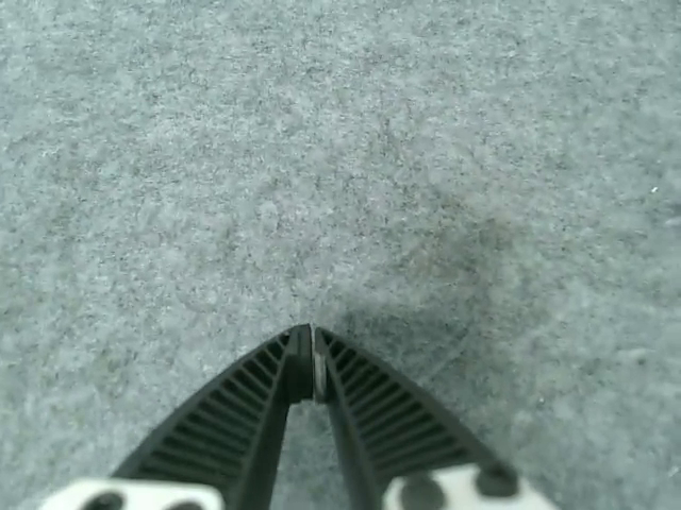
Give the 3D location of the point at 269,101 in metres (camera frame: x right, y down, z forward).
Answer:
(-0.030, -0.068, 0.211)

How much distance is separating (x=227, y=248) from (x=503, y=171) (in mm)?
115

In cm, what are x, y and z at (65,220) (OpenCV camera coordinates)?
(-10.4, -1.4, 18.4)

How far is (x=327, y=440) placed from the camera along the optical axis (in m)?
0.152

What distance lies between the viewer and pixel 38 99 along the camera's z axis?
0.688 feet

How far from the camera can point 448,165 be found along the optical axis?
0.198 m

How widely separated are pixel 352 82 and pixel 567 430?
163 millimetres

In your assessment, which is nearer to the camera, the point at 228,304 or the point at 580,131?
the point at 228,304

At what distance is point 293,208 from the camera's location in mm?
188

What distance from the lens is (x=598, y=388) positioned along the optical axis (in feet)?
0.524

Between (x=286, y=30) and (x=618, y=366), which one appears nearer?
(x=618, y=366)

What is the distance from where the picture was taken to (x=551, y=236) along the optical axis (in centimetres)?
18.4

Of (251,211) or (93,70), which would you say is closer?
(251,211)

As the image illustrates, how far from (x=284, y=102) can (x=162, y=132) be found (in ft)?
0.175

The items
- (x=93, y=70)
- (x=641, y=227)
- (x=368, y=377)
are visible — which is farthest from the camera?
(x=93, y=70)

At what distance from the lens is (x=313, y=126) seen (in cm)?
20.6

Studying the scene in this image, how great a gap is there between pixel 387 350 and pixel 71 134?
0.158 meters

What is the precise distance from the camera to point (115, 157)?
0.647 feet

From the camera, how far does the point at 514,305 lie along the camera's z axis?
172 mm

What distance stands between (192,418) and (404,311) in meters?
0.092

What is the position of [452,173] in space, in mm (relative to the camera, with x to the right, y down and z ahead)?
(47, -34, 196)

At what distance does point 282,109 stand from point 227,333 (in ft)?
0.332

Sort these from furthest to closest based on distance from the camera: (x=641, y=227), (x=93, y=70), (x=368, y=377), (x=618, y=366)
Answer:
(x=93, y=70) > (x=641, y=227) > (x=618, y=366) > (x=368, y=377)
